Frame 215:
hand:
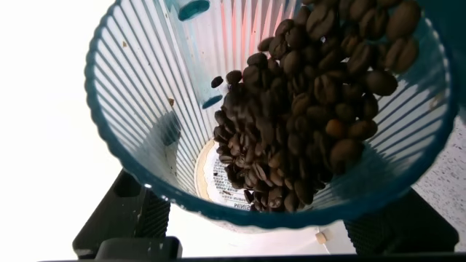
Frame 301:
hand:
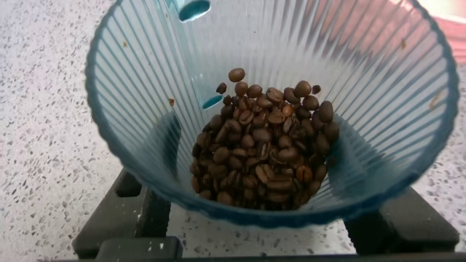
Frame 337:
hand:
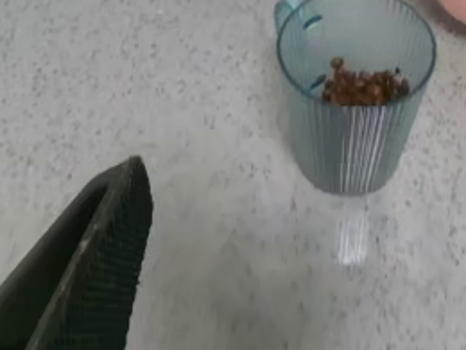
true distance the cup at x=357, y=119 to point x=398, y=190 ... 103 mm
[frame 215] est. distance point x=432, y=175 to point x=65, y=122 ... 508 mm
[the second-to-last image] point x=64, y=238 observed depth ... 143 mm
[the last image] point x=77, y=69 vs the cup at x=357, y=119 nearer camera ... the cup at x=357, y=119
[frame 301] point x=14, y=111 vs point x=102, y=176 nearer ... point x=102, y=176
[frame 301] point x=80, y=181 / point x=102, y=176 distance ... 15 mm
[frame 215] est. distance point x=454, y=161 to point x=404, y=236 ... 190 mm
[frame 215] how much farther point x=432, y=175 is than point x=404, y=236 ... 162 mm
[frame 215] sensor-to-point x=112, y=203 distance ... 78 mm
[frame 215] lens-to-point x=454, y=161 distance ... 197 mm
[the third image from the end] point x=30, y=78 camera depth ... 363 mm
